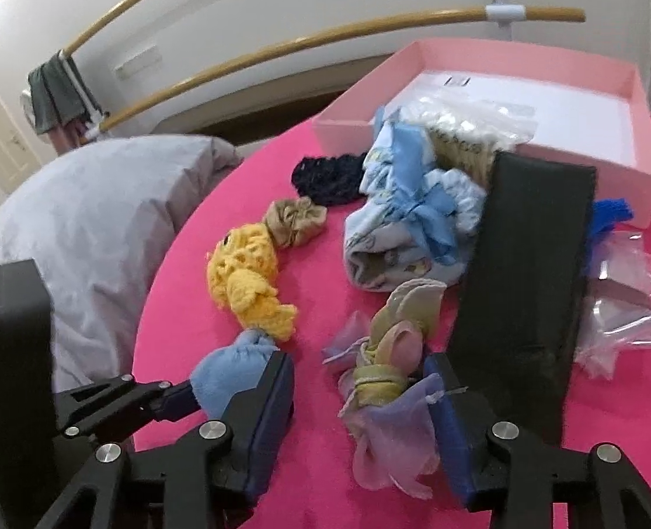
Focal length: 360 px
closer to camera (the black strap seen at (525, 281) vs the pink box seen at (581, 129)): The black strap.
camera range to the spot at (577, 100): 29.1 centimeters.
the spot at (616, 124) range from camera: 24.9 centimeters.
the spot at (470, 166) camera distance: 20.0 centimeters.
